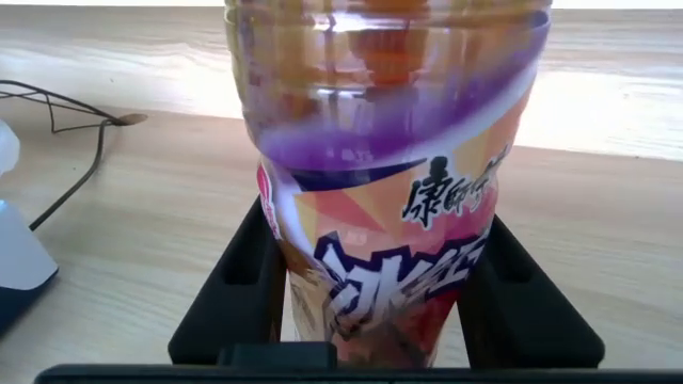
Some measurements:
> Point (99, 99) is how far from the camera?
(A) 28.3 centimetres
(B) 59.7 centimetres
(B)
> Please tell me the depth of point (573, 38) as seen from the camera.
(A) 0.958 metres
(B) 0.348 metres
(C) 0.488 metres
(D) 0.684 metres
(B)
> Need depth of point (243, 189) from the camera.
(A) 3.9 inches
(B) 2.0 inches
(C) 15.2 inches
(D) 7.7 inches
(C)
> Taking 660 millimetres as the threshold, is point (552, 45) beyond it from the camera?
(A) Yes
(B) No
(B)
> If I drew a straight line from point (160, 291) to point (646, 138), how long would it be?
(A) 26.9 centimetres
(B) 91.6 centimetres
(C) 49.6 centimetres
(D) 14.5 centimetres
(C)
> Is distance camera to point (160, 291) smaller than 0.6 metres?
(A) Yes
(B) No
(A)
